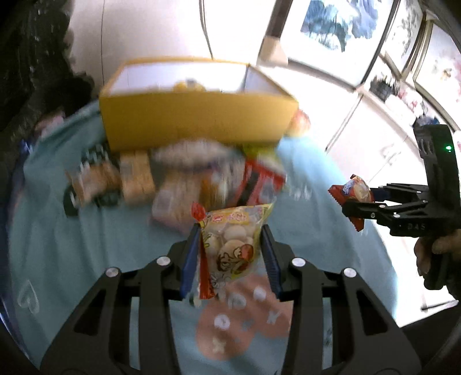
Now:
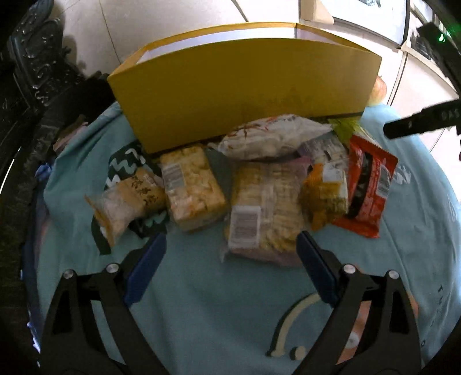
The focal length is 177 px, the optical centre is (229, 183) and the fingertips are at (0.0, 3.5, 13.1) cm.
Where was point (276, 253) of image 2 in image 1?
[179, 223]
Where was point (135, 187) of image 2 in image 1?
[100, 172]
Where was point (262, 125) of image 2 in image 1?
[185, 146]
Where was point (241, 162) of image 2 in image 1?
[169, 166]
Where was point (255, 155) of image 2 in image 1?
[178, 163]
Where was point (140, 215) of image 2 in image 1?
[101, 192]
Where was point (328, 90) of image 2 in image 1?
[245, 125]
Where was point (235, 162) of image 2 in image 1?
[166, 165]
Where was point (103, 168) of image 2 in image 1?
[76, 155]
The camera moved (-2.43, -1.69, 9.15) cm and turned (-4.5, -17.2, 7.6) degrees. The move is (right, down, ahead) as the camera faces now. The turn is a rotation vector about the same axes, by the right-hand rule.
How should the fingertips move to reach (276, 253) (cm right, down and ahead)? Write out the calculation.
Match in image 1: (179, 223)
Lens distortion: small
With the camera's turn undone = (179, 223) rotated by (4.5, 17.2, -7.6) degrees = (238, 210)
Parallax in y = 210 - 253 = -43 px
Pixels from centre = 210 - 183 = 27 px
Depth = (focal length * move down - pixels from centre * move ahead) / parallax = (177 * (-1.69) - 27 * 9.15) / (-43) = (-299.13 - 247.05) / (-43) = -546.18 / (-43) = 12.7 cm
Right of the camera: about 3.7 cm
Down from the camera: about 5.5 cm
From the fingertips = (right, down, depth) - fingertips = (3.7, 5.5, 12.7) - (0.0, 3.5, 13.1) = (3.7, 2.0, -0.4) cm
Would the fingertips close on that exact spot? maybe
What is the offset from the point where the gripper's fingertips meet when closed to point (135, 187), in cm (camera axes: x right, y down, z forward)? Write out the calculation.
Match in image 1: (100, 172)
Lens distortion: too large to triangulate
Estimated depth: about 14.9 cm
Right of the camera: about -8.8 cm
Down from the camera: about 0.4 cm
From the fingertips = (right, down, depth) - fingertips = (-8.8, 0.4, 14.9) - (0.0, 3.5, 13.1) = (-8.8, -3.1, 1.8) cm
Would the fingertips close on that exact spot? no
